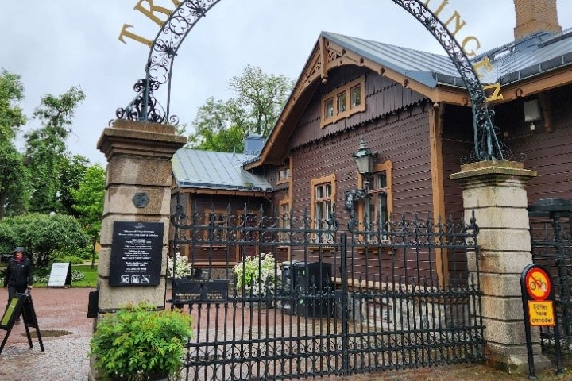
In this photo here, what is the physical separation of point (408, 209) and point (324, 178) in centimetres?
370

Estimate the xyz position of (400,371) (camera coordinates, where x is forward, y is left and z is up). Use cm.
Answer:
(659, -155, -246)

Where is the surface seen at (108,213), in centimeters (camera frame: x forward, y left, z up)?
(500, 185, -23)

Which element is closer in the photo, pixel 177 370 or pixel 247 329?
pixel 177 370

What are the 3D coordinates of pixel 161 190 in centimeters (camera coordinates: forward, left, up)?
(522, 136, 1)

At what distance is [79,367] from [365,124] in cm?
881

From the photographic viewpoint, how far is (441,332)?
6.75 m

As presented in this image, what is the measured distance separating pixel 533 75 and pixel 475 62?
595 centimetres

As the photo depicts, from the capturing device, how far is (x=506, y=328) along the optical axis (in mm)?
6700

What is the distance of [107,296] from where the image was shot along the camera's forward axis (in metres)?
4.88

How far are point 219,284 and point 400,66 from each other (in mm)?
7044

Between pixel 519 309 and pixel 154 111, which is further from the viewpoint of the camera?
pixel 519 309

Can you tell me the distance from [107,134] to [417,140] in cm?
768

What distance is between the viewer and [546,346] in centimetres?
764

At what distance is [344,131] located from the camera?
13586 millimetres

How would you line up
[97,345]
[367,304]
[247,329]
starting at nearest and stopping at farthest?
[97,345] < [367,304] < [247,329]

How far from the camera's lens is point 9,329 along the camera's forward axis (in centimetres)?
752

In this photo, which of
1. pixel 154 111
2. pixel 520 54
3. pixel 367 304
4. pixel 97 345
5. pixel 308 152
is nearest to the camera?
pixel 97 345

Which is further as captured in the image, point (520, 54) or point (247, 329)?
point (520, 54)

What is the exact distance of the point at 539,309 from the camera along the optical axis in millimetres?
6424

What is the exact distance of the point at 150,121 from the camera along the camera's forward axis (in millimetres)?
5512

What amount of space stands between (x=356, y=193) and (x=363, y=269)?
195cm

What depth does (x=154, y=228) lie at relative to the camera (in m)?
5.08
